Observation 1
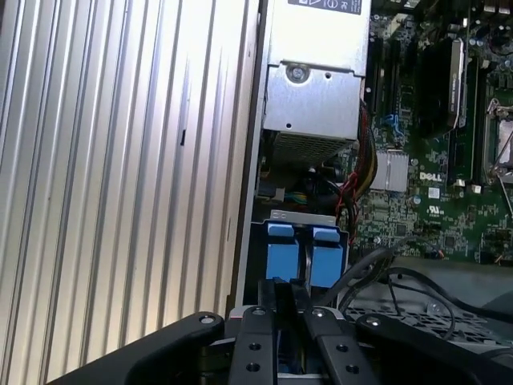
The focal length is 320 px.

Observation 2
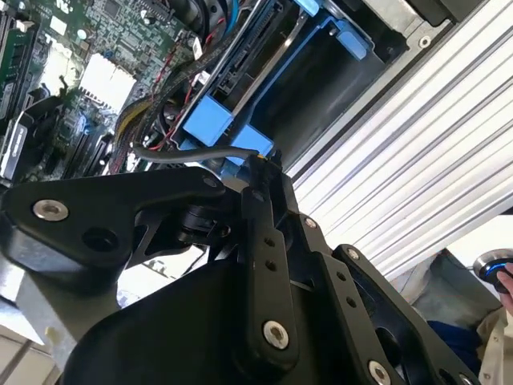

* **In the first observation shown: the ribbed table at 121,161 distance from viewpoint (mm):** 354
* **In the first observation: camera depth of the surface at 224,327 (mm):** 107
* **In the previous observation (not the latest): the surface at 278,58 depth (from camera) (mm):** 203
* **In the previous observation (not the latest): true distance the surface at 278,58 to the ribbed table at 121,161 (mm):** 230
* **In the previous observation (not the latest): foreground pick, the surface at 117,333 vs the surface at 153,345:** surface at 153,345
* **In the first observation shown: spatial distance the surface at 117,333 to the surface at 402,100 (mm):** 410
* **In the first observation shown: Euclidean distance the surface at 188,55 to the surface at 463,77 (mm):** 290
